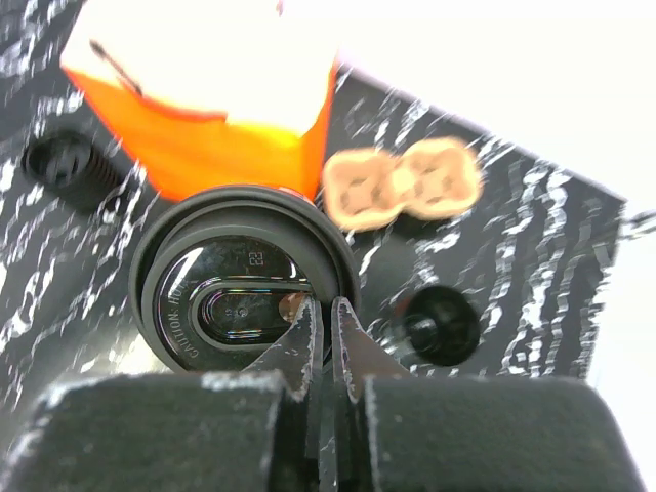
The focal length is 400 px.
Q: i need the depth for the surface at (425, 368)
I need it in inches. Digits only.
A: 18
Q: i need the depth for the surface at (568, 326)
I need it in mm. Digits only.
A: 580
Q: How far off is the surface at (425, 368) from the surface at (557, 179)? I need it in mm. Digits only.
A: 414
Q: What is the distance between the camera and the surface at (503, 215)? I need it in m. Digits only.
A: 0.62
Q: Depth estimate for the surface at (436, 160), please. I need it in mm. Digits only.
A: 580
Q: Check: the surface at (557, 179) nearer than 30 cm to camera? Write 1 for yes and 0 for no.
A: 0
